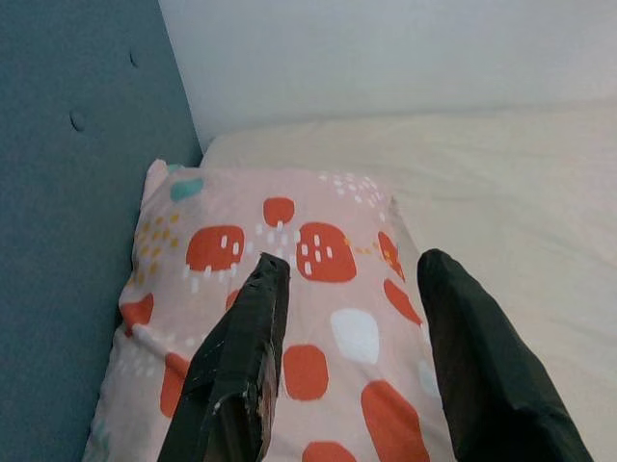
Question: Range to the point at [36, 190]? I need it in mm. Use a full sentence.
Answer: From where the picture was taken, the point at [36, 190] is about 334 millimetres away.

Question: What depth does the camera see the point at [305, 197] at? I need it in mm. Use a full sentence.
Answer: The point at [305, 197] appears at a camera distance of 495 millimetres.

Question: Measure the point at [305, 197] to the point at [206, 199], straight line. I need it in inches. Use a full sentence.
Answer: The real-world distance between the point at [305, 197] and the point at [206, 199] is approximately 4.8 inches.

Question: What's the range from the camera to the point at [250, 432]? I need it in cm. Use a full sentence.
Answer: From where the picture was taken, the point at [250, 432] is about 6.7 centimetres away.

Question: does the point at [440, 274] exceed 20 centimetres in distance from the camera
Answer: No

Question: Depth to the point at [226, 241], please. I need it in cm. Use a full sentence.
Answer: The point at [226, 241] appears at a camera distance of 42.5 centimetres.

